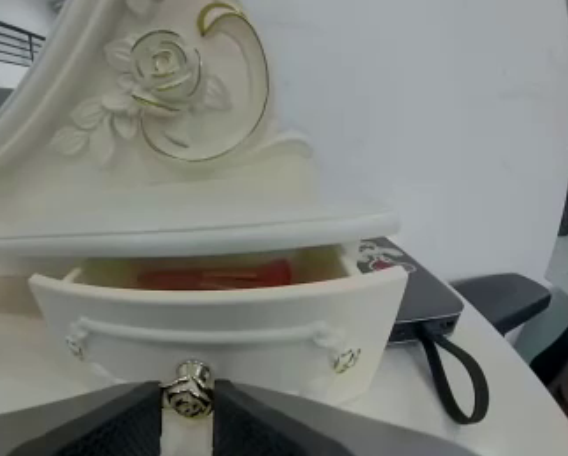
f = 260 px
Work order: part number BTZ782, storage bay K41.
Could you check which is nearer to the camera, the point at (159, 323) or the point at (48, 36)? Reply in plain English.
The point at (159, 323), by the look of it.
For this image, is the point at (233, 111) less than 20in away from the camera? (Y/N)
Y.
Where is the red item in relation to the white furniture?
The red item is inside the partly open drawer.
Can you tell how far the spot at (150, 229) is from the camera? Reply in plain English.
The depth is 4.2in.
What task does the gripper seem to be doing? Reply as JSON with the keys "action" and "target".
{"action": "opening or closing", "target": "drawer"}
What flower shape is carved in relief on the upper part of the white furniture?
The carving is shaped like a rose.
Need depth of the drawer at (222, 323) from the camera. Reply in plain English.
It's roughly 3.9in from the lens.
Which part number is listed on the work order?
The part number listed is BTZ782.
